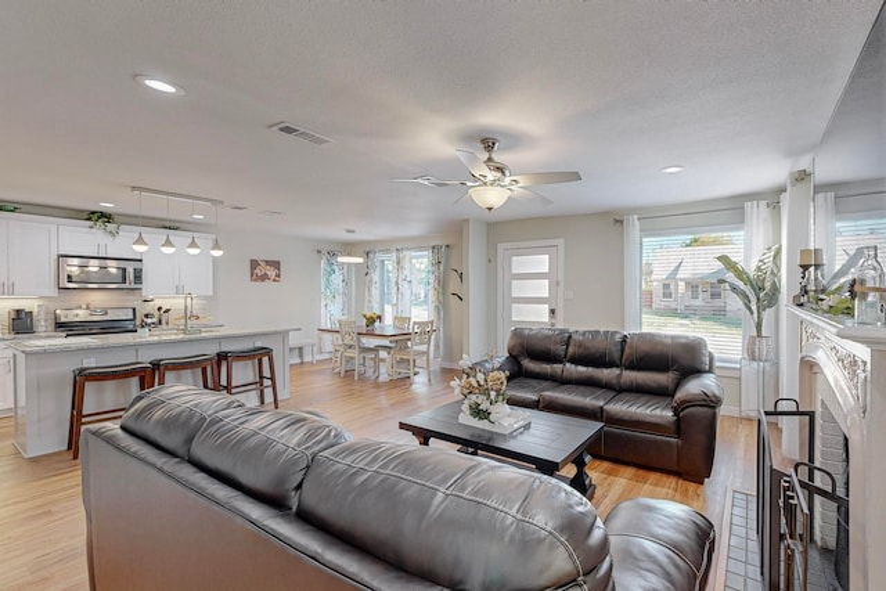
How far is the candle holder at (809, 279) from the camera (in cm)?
265.6
